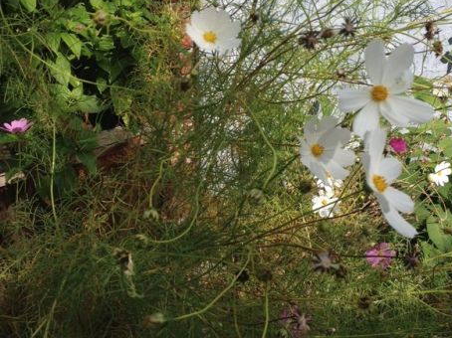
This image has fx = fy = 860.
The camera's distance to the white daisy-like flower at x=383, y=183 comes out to 64.3 centimetres.
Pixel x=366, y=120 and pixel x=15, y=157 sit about 47.0 centimetres from each other.
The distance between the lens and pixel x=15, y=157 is 95.9 centimetres.
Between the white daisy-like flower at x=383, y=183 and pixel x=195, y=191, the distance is 24.0 centimetres.
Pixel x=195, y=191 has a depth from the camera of 82.8 centimetres.
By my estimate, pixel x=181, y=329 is 73.8 centimetres from the camera.
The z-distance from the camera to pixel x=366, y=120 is 64.4 centimetres.
